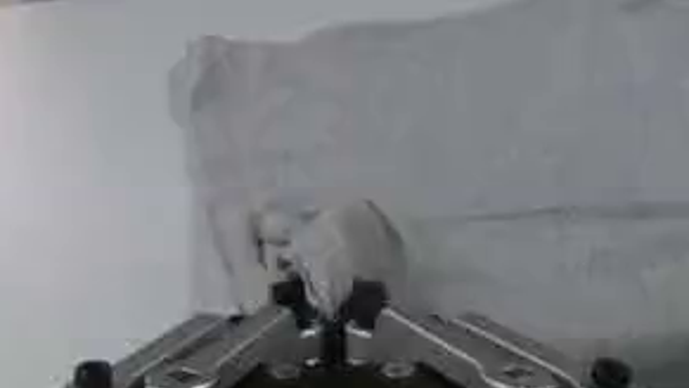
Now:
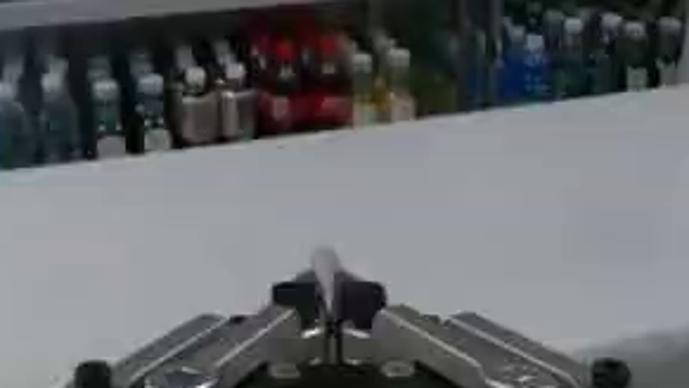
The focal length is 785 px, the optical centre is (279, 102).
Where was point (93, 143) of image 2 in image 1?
hidden
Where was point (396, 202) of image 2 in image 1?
out of view
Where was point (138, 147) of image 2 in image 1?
hidden
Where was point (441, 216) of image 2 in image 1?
out of view
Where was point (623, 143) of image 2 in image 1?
out of view
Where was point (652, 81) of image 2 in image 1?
out of view
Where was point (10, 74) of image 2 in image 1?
out of view
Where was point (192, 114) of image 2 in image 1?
out of view
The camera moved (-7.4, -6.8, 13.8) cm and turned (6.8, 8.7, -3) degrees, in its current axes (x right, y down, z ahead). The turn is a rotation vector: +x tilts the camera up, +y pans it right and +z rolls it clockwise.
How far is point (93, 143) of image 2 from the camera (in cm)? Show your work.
Match in image 1: hidden, so can't triangulate
Estimated depth ≈ 129.4 cm
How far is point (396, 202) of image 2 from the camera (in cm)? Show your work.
Match in image 1: out of view, so can't triangulate
Estimated depth ≈ 43.7 cm
